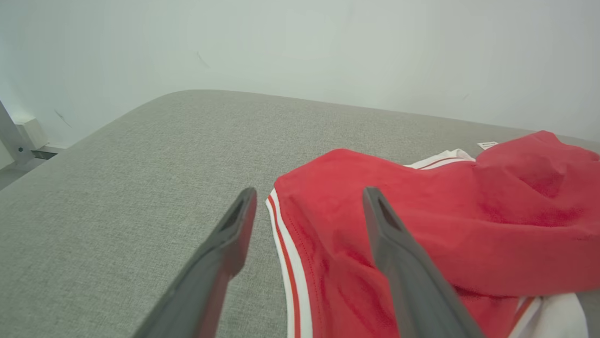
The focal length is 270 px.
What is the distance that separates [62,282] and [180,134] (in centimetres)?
20.1

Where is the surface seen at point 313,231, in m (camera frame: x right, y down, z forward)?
(0.011, 0.047, 0.195)

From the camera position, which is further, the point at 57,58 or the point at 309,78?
the point at 57,58

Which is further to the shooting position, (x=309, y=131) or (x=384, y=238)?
(x=309, y=131)

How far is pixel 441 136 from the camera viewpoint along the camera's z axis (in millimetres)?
348

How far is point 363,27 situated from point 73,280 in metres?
0.574

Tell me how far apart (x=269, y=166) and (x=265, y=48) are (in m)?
0.396

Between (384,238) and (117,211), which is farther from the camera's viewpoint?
(117,211)

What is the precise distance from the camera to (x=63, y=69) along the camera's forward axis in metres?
0.668

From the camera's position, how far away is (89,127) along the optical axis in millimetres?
746

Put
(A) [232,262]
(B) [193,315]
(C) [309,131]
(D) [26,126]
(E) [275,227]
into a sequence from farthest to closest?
(D) [26,126] → (C) [309,131] → (E) [275,227] → (A) [232,262] → (B) [193,315]

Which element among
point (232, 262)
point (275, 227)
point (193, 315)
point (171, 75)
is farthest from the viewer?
point (171, 75)

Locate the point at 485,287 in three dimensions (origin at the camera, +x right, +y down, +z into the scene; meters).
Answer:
(0.115, 0.073, 0.151)

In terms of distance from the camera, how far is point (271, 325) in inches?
6.22

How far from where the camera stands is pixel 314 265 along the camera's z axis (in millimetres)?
183

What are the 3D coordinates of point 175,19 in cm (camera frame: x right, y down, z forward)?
(-26.4, -31.6, 57.6)

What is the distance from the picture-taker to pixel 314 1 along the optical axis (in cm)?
51.9

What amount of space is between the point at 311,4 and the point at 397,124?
316 millimetres

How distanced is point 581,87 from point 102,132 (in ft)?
2.824

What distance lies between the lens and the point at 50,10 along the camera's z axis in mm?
600

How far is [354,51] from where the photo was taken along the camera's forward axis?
0.549 meters

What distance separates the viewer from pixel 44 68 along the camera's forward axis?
0.674 metres

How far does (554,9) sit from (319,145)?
0.530m
